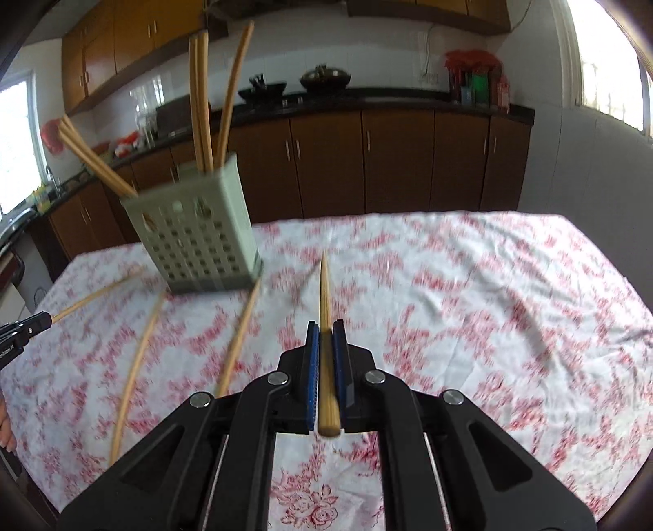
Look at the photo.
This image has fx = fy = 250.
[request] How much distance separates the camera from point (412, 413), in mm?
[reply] That's 60 mm.
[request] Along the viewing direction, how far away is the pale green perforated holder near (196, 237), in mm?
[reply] It's 237 mm away.
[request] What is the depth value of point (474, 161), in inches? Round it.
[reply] Depth: 49 in.
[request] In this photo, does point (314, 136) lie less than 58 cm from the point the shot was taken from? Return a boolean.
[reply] false
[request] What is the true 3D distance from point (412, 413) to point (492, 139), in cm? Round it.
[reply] Somewhere around 168 cm.
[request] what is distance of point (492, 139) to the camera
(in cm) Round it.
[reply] Approximately 115 cm.
